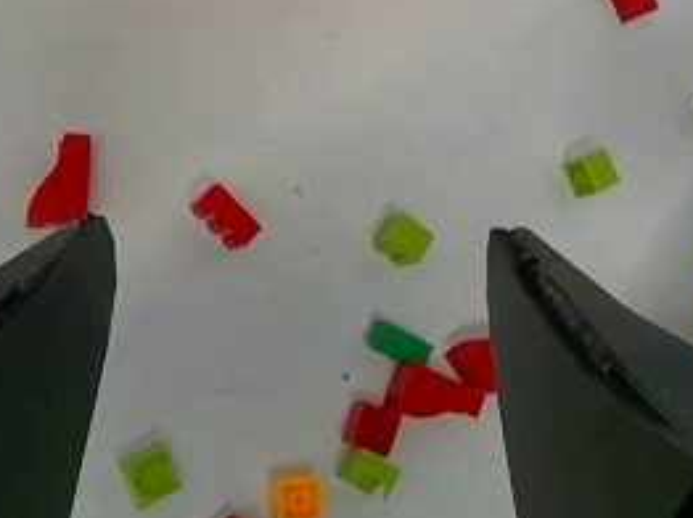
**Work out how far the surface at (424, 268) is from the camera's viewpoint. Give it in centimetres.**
Roughly 41.1 centimetres.

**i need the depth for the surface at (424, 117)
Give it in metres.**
0.417 metres, roughly.

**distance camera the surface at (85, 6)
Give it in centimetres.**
37.0 centimetres, roughly.

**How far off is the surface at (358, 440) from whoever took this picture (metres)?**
It's about 0.389 metres away.

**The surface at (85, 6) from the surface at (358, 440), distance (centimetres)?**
I'd say 18.7 centimetres.

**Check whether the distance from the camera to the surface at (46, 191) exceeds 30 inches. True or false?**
False

